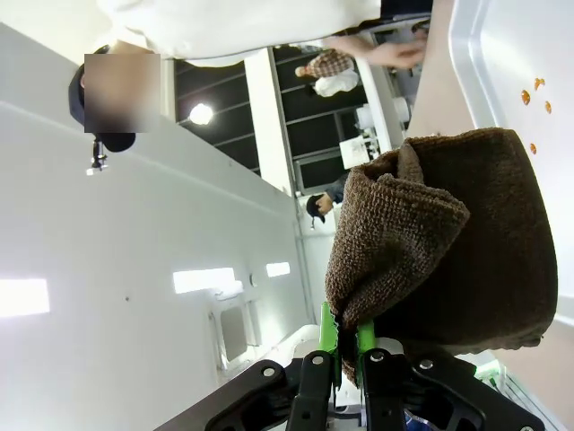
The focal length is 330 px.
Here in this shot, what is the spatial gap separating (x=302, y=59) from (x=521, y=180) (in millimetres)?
6273

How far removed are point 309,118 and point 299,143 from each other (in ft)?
1.697

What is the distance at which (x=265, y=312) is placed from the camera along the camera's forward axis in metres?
3.992

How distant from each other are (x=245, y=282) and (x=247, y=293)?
125 mm

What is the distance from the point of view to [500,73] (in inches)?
11.12

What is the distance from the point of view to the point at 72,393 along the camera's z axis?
1.365 m

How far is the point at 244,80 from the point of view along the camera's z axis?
5.633m

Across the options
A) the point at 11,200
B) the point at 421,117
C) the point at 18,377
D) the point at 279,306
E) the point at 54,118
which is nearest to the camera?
the point at 421,117

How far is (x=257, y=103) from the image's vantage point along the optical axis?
564.4 cm

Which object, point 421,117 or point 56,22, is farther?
point 56,22

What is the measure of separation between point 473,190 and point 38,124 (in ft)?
7.195

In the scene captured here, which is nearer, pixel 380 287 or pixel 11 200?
pixel 380 287

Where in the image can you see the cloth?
(448,242)

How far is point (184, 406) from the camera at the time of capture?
2183mm

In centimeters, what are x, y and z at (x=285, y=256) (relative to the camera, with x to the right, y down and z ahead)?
(5.6, 48.5, 512.2)

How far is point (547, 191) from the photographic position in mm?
246

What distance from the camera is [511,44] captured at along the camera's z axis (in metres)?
0.233

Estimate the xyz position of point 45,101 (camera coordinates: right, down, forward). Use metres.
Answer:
(-1.512, -0.793, 1.593)
